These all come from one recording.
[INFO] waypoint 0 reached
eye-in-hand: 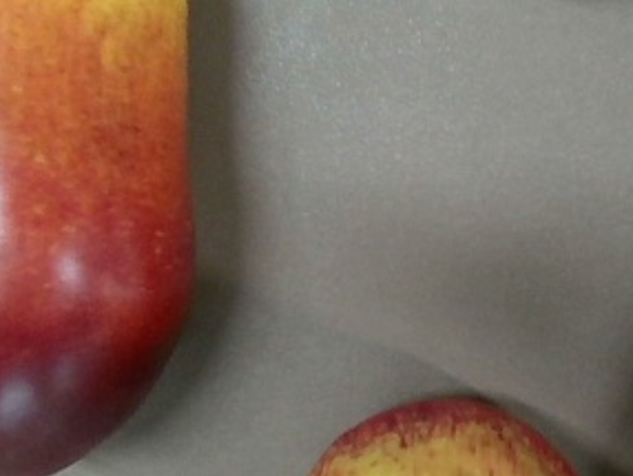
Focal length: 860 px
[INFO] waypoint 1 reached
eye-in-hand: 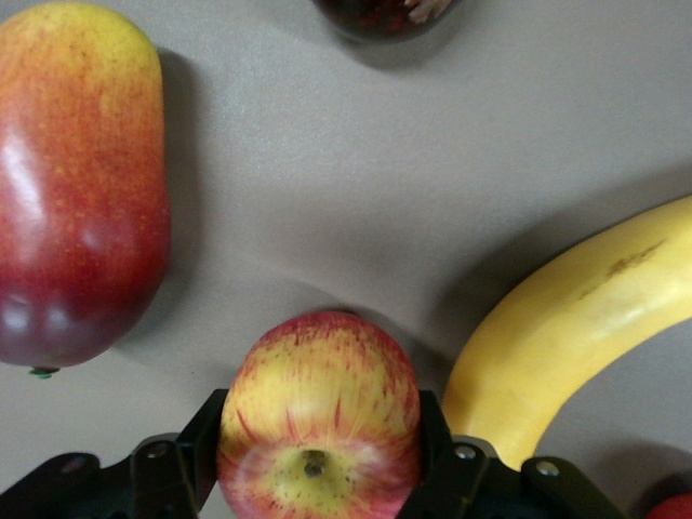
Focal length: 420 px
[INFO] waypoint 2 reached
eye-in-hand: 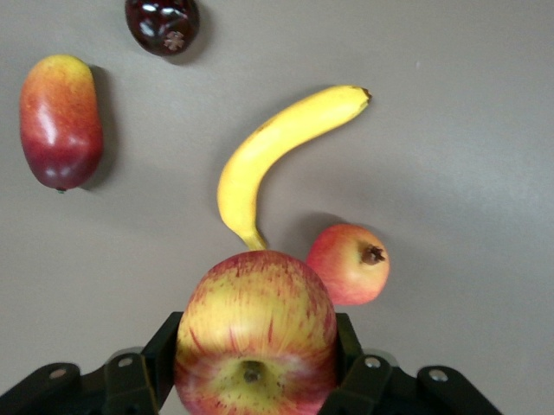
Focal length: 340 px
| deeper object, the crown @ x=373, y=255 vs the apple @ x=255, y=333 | crown |
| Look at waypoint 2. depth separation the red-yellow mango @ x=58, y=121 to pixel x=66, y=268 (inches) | 4 |
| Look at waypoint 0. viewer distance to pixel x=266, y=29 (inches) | 8 |
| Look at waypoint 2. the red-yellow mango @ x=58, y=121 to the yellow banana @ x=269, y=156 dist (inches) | 7 |
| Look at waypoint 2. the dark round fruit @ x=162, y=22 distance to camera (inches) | 11 |
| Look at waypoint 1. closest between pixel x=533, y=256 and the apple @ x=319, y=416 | apple @ x=319, y=416 |
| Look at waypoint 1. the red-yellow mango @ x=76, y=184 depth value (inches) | 5 |
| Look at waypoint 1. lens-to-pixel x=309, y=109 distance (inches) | 6 |
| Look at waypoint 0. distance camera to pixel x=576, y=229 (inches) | 8 |
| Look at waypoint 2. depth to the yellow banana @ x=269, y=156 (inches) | 12 |
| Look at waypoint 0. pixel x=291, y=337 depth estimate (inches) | 8 |
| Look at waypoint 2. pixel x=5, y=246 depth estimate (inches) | 15 |
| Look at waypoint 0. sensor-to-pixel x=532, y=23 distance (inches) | 8 |
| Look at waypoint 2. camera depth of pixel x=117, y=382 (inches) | 4 |
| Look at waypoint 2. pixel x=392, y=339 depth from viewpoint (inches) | 15 |
